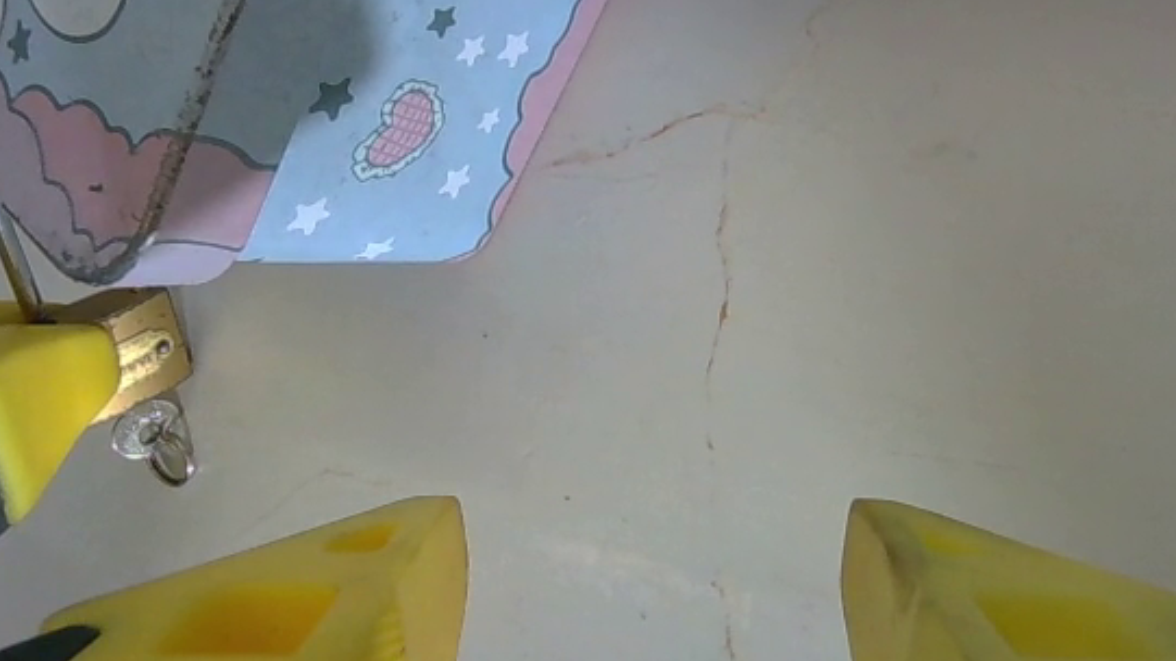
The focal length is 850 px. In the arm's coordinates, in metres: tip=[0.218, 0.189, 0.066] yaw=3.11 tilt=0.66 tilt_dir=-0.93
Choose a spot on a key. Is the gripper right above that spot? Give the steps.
Key: pixel (159, 442)
Going straight down, the gripper lands at: (796, 449)
Gap right in the image ≈ -0.169 m
Gap up in the image ≈ -0.015 m
Image right, in the arm's axes = (cos(yaw), sin(yaw)) = (cos(3.11), sin(3.11)) = (-1.000, 0.032)
Image up, in the arm's axes = (-sin(yaw), cos(yaw)) = (-0.032, -1.000)
Move = gap right · image right + gap up · image up = -0.169 · (-1.000, 0.032) + (-0.015) · (-0.032, -1.000) = (0.169, 0.010) m
Target = tip + move = (0.218, 0.189) + (0.169, 0.010) = (0.387, 0.199) m
Distance to move = √(0.169² + 0.010²) = 0.169 m
Lined up (within 0.02 m)? 0.169 ≥ 0.02, so no
